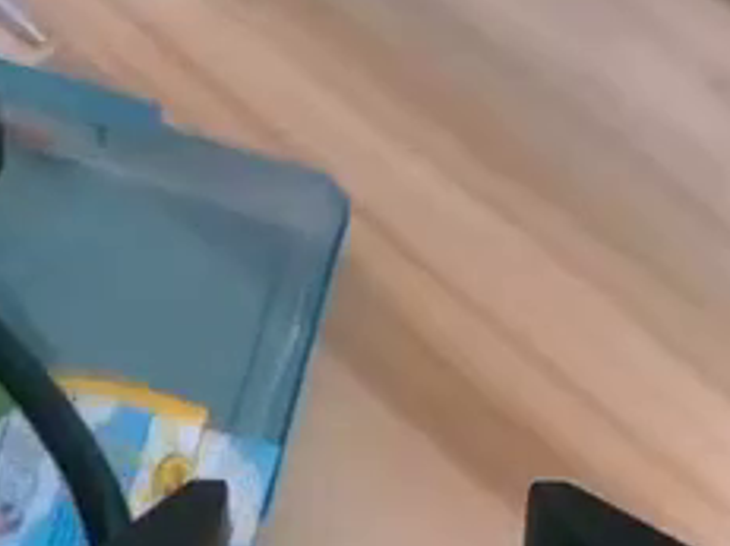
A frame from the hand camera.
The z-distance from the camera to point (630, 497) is 33.3 centimetres.
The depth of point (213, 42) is 39.4 centimetres.
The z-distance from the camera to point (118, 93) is 37.1 centimetres.
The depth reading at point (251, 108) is 38.1 centimetres.
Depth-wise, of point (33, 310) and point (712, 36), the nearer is point (33, 310).
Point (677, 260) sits 38.6 centimetres from the camera.
